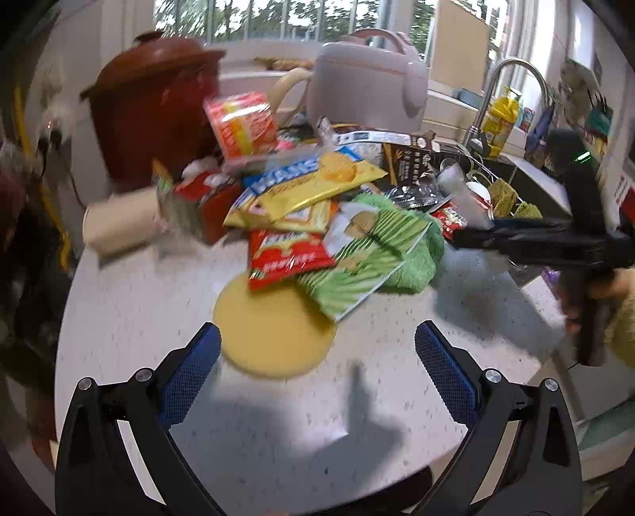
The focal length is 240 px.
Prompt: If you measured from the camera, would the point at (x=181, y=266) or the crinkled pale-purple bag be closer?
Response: Not in this picture.

Prompt: From the camera, how far is the green bag?
Response: 170 millimetres.

Prompt: Where in the image do you see a yellow bag, and how far from the camera (in millimetres)?
Response: (x=317, y=186), 218 millimetres

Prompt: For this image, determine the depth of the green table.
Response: No green table visible.

Prompt: Where in the image do you see a yellow round mat, and how far from the camera (in millimetres)?
Response: (x=274, y=337), 151 millimetres

Prompt: distance from camera to the faucet?
Response: 430 millimetres.

Prompt: Based on this photo, what's the distance between the point at (x=393, y=333) and the point at (x=499, y=268)?
Response: 107 millimetres.

